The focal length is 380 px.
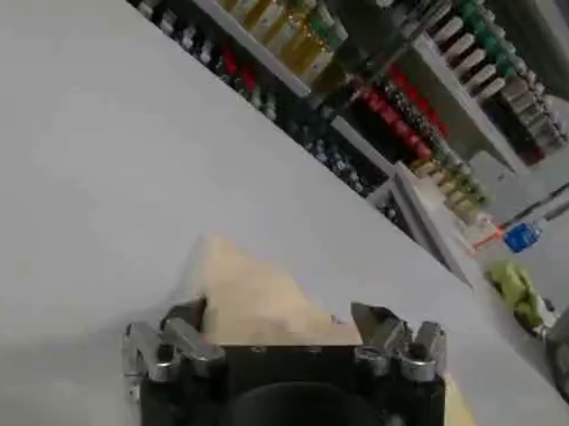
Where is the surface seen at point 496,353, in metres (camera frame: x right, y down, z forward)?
(0.354, 0.237, 0.663)

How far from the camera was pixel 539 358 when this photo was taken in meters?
0.919

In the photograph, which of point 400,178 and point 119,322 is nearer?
point 119,322

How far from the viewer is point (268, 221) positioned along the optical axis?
0.352 metres

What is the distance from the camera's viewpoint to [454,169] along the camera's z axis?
1592 mm

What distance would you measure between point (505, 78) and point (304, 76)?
2.405 ft

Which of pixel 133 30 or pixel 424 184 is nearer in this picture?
pixel 133 30

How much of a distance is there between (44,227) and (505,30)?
1.864 metres

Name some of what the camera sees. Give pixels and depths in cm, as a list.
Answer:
- cream cloth [254,298]: 26.2 cm

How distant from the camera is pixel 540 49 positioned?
5.180 ft

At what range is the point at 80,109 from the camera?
25.1 centimetres

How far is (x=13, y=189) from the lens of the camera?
0.176m

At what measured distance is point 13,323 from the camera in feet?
0.464

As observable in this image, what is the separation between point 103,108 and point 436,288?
21.97 inches

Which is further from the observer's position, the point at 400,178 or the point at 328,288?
the point at 400,178

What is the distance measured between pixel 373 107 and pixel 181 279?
1284 millimetres

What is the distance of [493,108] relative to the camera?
4.897 ft

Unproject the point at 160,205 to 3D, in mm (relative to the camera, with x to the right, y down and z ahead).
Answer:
(-84, -5, 252)
